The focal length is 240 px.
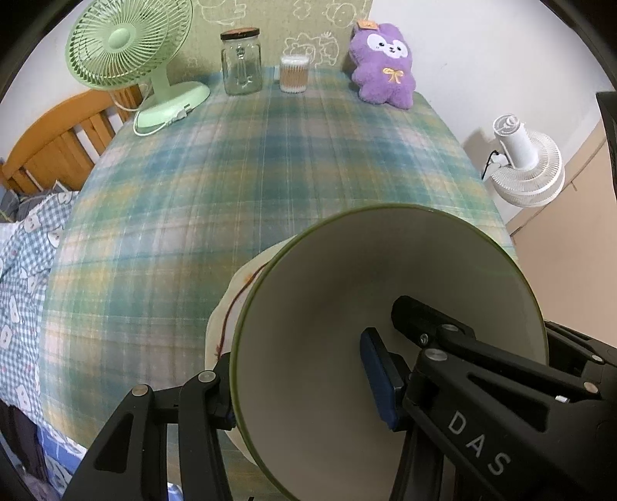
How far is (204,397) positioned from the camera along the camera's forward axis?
0.06 metres

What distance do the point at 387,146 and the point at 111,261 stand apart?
1.338ft

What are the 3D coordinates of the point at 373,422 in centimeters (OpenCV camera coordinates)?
(3.1, 7.6, 9.7)

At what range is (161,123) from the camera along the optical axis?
1.024 feet

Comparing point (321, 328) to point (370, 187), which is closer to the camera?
point (321, 328)

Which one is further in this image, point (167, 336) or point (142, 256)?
point (142, 256)

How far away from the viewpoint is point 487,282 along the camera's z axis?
0.09 metres

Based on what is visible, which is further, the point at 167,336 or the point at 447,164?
the point at 447,164

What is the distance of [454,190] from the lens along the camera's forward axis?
292mm

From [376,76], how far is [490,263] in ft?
1.42

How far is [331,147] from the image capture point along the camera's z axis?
298 mm

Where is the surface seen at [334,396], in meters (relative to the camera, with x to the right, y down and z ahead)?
(0.011, 0.060, 0.099)

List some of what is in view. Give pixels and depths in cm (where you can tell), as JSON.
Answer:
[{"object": "glass jar", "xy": [241, 62]}, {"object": "green desk fan", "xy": [127, 50]}, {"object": "purple plush", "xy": [386, 66]}, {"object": "plaid tablecloth", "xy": [231, 174], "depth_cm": 26.4}, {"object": "white fan", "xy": [528, 162]}, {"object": "cotton-swab tub", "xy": [294, 73], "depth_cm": 32.6}]

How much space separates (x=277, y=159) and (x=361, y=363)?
262 mm

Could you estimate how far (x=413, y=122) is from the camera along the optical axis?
0.36 metres

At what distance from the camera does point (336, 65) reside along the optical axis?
1.332ft

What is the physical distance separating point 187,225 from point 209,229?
1.12 inches

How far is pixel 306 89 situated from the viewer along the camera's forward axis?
378 millimetres
